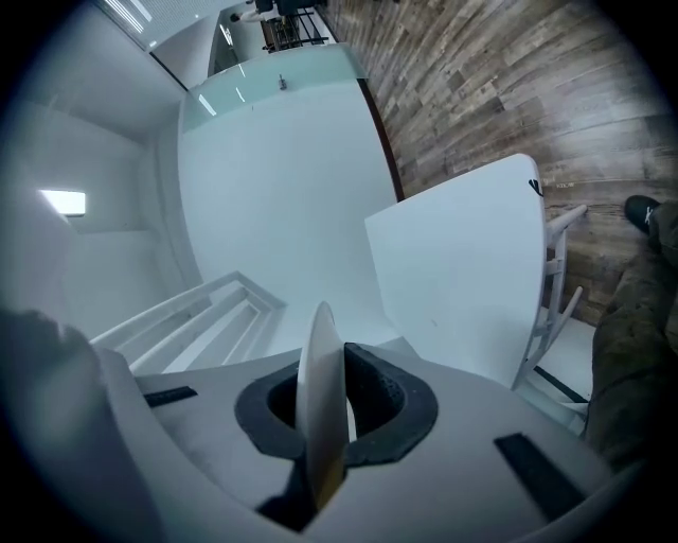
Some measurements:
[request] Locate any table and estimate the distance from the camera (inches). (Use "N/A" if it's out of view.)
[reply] (466, 277), 10.8 in
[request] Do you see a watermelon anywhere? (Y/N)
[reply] N
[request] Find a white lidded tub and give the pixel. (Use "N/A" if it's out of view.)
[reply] N/A
